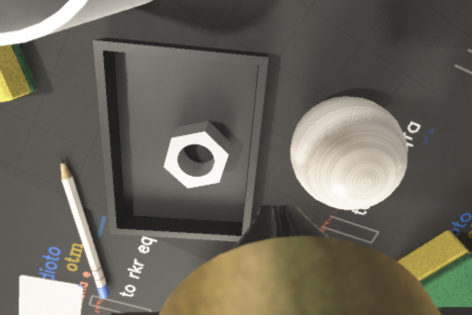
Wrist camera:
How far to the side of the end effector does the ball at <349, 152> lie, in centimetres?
3.9 centimetres right
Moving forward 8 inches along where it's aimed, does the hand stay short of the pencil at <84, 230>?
no
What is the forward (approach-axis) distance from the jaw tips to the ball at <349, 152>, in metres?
0.029 metres
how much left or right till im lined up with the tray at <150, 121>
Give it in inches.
3.3 inches left
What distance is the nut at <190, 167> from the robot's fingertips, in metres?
0.101 metres
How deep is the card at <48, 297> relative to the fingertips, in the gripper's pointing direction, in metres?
0.095 metres
